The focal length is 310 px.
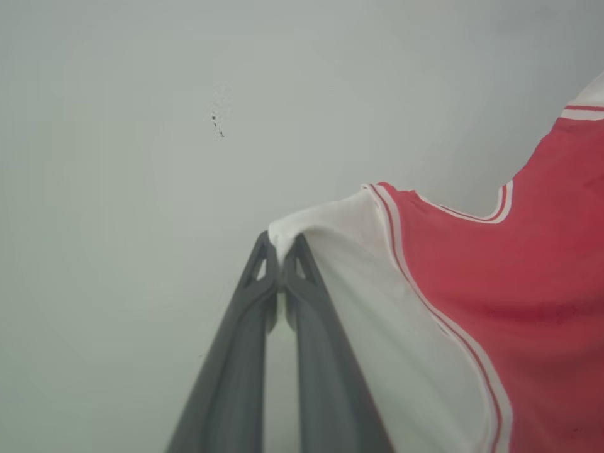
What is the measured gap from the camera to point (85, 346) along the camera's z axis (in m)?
0.581

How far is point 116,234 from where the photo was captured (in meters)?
0.570

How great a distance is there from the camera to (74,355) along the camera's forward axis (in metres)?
0.580

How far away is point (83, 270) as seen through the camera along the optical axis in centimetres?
56.6

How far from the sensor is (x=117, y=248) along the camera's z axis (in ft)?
1.871

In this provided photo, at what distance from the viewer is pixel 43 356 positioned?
0.569m

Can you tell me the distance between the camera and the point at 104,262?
56.8cm

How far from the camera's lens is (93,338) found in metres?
0.580
